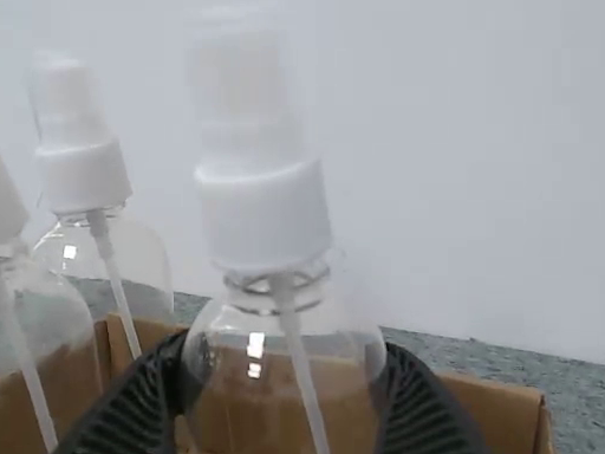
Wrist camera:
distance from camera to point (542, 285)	26.0 cm.
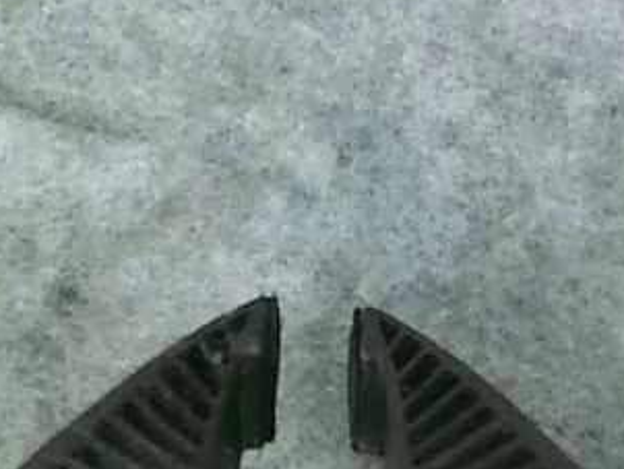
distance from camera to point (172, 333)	15.3 cm.
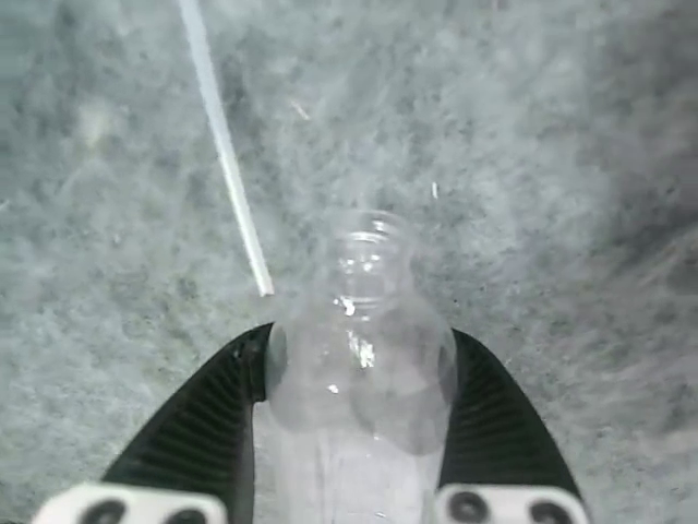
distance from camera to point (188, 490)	7.9 cm.
